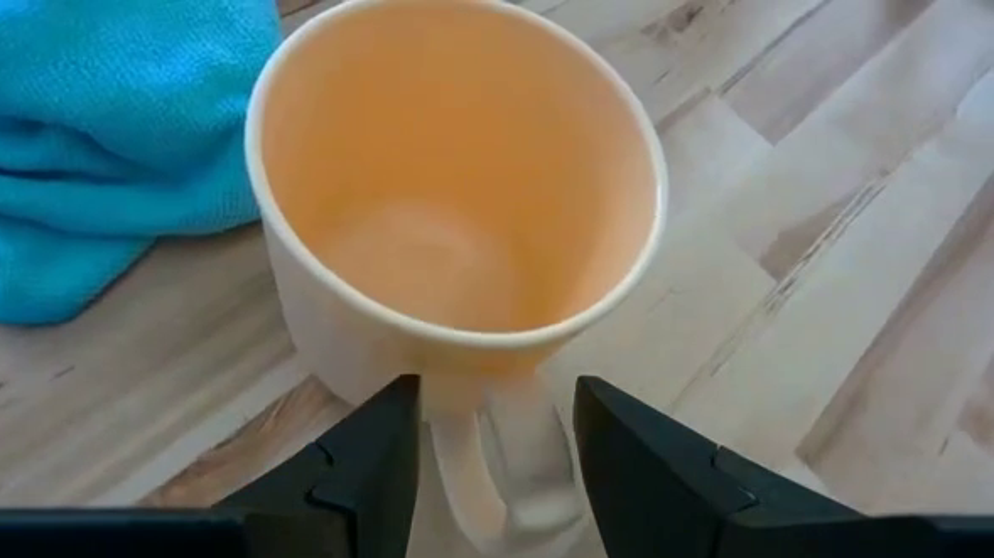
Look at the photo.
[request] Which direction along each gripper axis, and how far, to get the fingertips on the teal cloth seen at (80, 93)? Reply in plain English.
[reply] The fingertips will meet the teal cloth seen at (80, 93) after a gripper-frame move of 111 mm to the left, 60 mm up and 58 mm forward.
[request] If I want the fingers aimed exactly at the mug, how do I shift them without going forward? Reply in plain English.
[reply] Translate 10 mm to the left and 37 mm up.
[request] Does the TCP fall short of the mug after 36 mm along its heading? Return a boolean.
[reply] true
